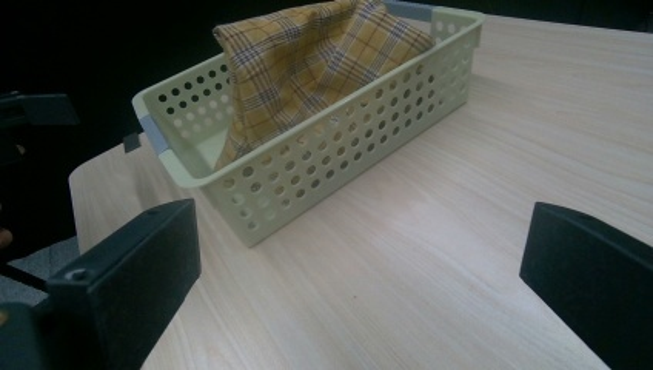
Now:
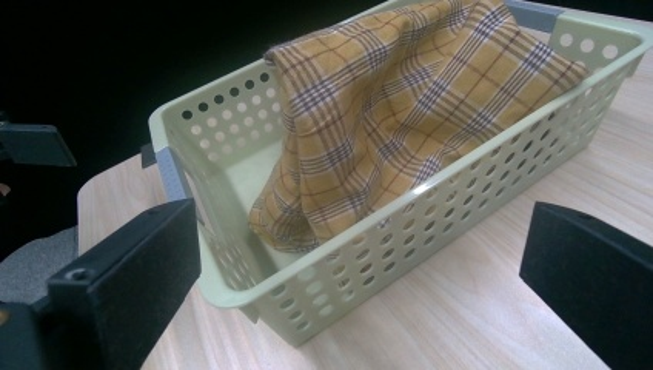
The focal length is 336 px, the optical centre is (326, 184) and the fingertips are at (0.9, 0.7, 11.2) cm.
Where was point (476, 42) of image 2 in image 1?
[360, 22]
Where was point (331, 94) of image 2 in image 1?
[258, 54]
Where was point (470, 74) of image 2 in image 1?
[358, 44]
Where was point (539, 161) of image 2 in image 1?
[424, 109]
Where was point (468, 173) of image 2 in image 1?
[361, 109]
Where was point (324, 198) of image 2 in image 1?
[261, 129]
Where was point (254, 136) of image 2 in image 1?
[219, 117]
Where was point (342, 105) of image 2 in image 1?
[267, 62]
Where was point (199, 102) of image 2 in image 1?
[172, 88]
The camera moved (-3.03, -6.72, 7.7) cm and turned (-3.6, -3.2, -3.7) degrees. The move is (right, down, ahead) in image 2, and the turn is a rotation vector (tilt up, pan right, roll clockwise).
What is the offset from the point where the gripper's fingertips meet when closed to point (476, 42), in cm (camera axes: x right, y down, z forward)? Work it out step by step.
Same point in image 1: (360, 22)
Lens distortion: small
Corrected for the turn = (360, 22) rotated by (3.6, 3.2, 3.7) degrees = (392, -3)
Shift in x = 392 − 476 = -84 px
Pixels from centre = 392 − 326 = 66 px
Depth = (focal length × move right − pixels from centre × move ahead) ÷ shift = (336 × (-3.03) − 66 × 7.7) ÷ (-84) = (-1018.08 − 508.2) ÷ (-84) = -1526.28 ÷ (-84) = 18.2 cm
Right of the camera = (x − centre x) × depth ÷ focal length = (476 − 326) × 18.2 ÷ 336 = 8.1 cm
Down from the camera = (y − centre y) × depth ÷ focal length = (42 − 184) × 18.2 ÷ 336 = -7.7 cm
From the fingertips = (right, down, depth) − fingertips = (8.1, -7.7, 18.2) − (0.9, 0.7, 11.2) = (7.2, -8.4, 7.0) cm
Would closing now pinch that exact spot? no
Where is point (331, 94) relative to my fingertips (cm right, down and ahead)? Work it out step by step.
Same point in image 1: (258, 54)
Lens distortion: small
Corrected for the turn = (258, 54) rotated by (3.6, 3.2, 3.7) degrees = (285, 27)
Shift in y = 27 − 94 = -67 px
Pixels from centre = 27 − 184 = -157 px
Depth = (focal length × move down − pixels from centre × move ahead) ÷ shift = (336 × (-6.72) − (-157) × 7.7) ÷ (-67) = (-2257.92 − (-1208.9)) ÷ (-67) = -1049.02 ÷ (-67) = 15.7 cm
Right of the camera = (x − centre x) × depth ÷ focal length = (331 − 326) × 15.7 ÷ 336 = 0.2 cm
Down from the camera = (y − centre y) × depth ÷ focal length = (94 − 184) × 15.7 ÷ 336 = -4.2 cm
From the fingertips = (right, down, depth) − fingertips = (0.2, -4.2, 15.7) − (0.9, 0.7, 11.2) = (-0.7, -4.9, 4.5) cm
Would closing now pinch that exact spot? no
